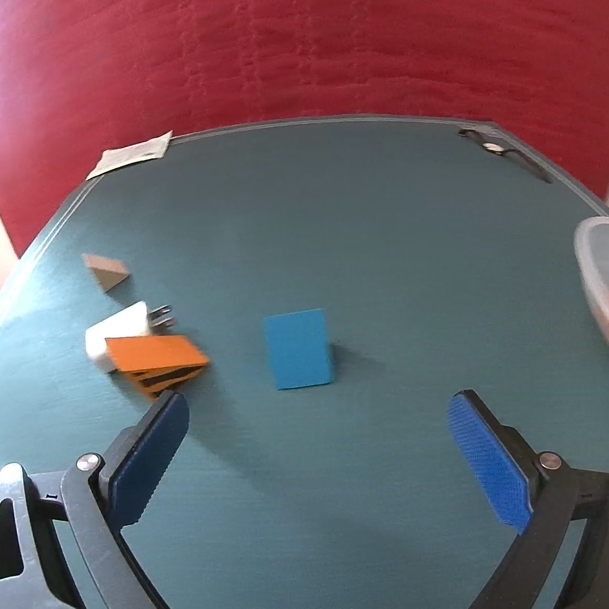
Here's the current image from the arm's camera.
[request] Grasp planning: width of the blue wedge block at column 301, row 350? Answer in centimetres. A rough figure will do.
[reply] 3
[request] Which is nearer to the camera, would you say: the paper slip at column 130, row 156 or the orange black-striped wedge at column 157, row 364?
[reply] orange black-striped wedge
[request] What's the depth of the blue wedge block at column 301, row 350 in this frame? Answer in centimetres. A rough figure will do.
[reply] 16
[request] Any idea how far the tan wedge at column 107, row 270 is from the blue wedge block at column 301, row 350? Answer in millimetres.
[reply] 166
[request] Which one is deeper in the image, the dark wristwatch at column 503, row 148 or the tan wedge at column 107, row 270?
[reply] dark wristwatch
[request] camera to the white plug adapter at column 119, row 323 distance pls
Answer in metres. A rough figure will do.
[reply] 0.16
